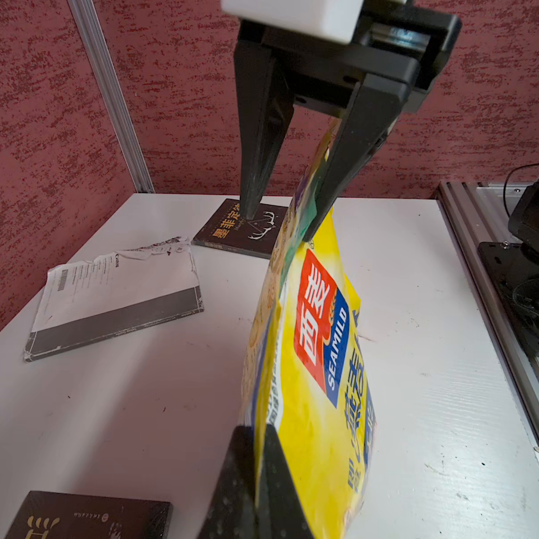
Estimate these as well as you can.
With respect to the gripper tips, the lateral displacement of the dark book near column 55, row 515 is 7.3 in to the left.
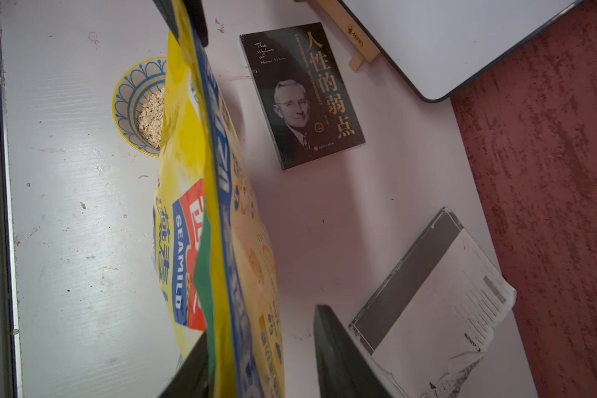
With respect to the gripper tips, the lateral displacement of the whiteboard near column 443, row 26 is 9.2 in to the right.
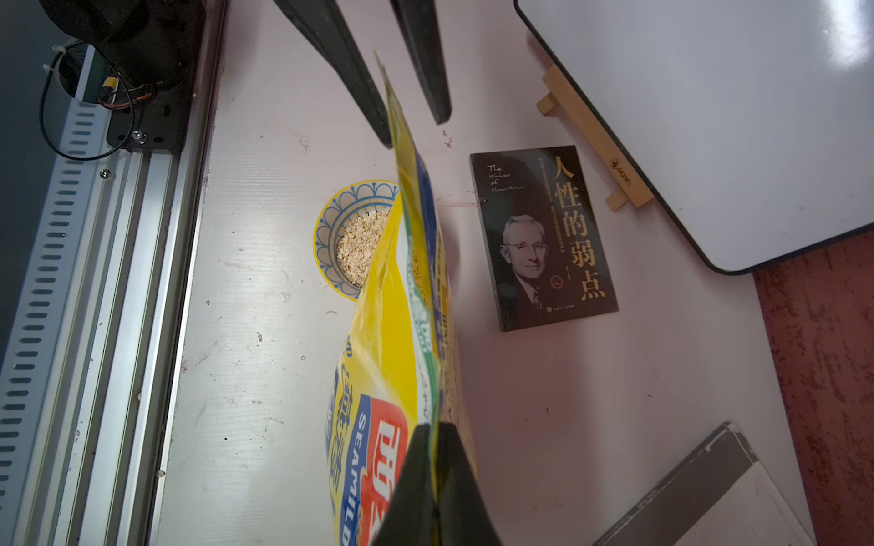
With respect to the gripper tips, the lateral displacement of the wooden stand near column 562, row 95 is 6.2 in to the right.
